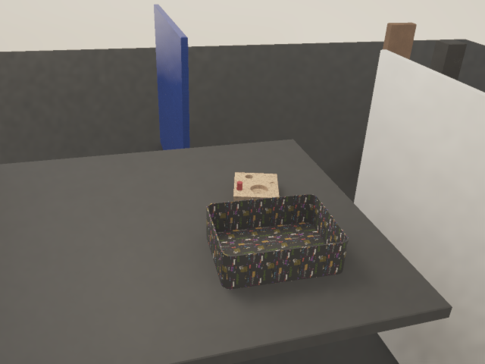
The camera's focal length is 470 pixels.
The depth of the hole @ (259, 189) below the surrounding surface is 1.2 centimetres.
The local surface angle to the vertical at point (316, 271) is 0°.
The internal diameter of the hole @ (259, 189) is 4.4 centimetres.
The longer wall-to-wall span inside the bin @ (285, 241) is 24.8 centimetres.
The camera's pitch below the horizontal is 29°.
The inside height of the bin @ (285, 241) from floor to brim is 7.5 centimetres.
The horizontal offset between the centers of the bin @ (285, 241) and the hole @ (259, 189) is 20.5 centimetres.
